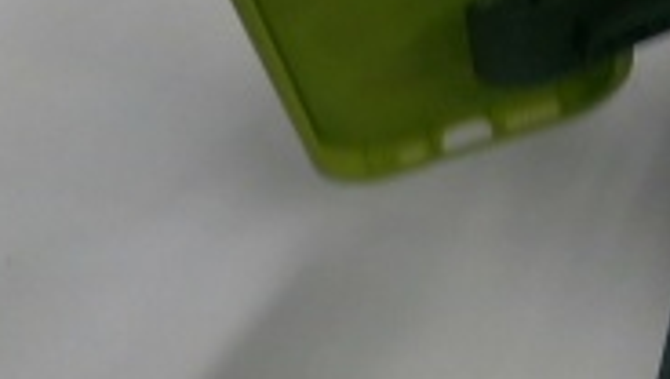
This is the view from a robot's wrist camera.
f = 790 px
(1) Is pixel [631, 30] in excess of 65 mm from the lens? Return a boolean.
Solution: True
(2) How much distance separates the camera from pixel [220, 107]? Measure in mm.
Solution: 254 mm, roughly.
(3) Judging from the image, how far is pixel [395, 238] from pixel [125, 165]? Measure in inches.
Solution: About 3.3 in apart.
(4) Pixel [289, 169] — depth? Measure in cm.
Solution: Approximately 24.6 cm.
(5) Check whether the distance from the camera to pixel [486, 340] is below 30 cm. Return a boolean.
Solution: True
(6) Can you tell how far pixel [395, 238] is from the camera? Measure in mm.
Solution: About 242 mm.
